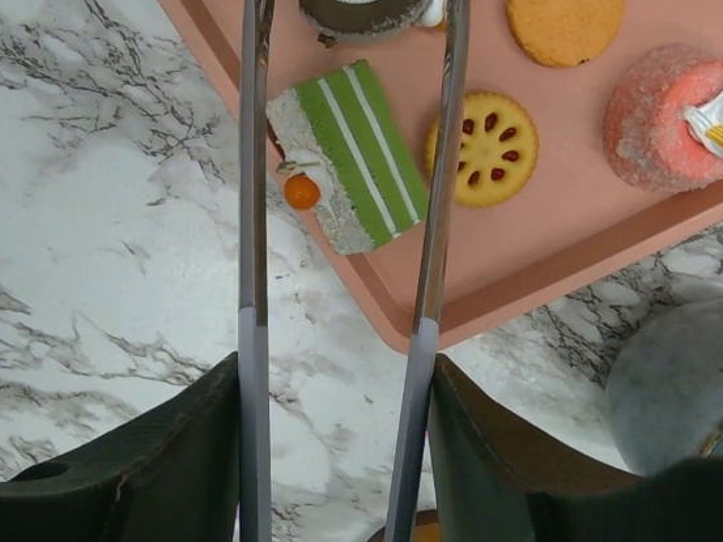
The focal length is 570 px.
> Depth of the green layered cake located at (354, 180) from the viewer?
approx. 203 mm
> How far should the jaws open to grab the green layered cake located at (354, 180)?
approx. 48 mm
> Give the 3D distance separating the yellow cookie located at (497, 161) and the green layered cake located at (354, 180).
approx. 62 mm
